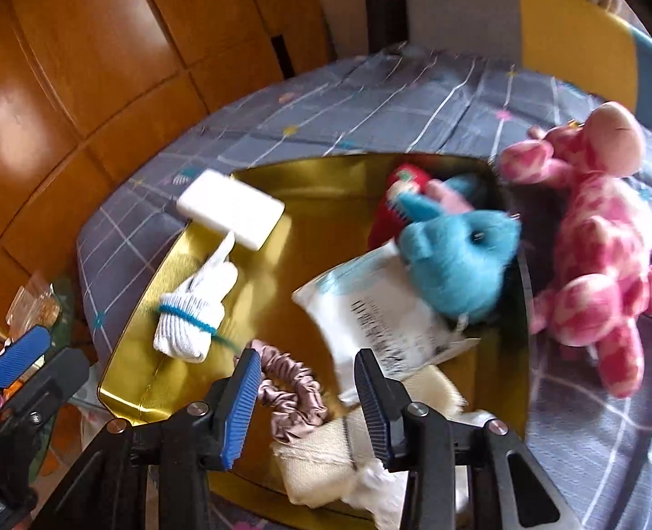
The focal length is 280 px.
The z-distance from the camera to the spot at pixel (x=81, y=207) is 21.2 inches.
Of the spot at pixel (x=320, y=313) and the spot at pixel (x=146, y=311), the one sitting further away is the spot at pixel (x=146, y=311).
From the viewpoint of this photo, the spot at pixel (x=217, y=482) is 4.3 inches away.
When the spot at pixel (x=494, y=434) and the spot at pixel (x=232, y=79) are compared by camera distance, the farther is the spot at pixel (x=232, y=79).
From the viewpoint of this photo, the spot at pixel (x=253, y=58) is 31.1 inches away.
